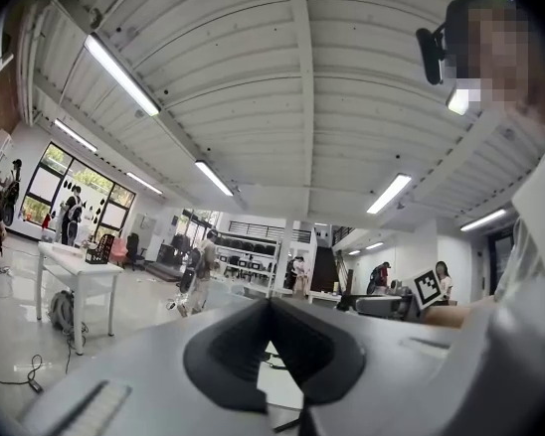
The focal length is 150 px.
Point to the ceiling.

x=289, y=94

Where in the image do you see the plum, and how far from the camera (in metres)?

Plum not found.

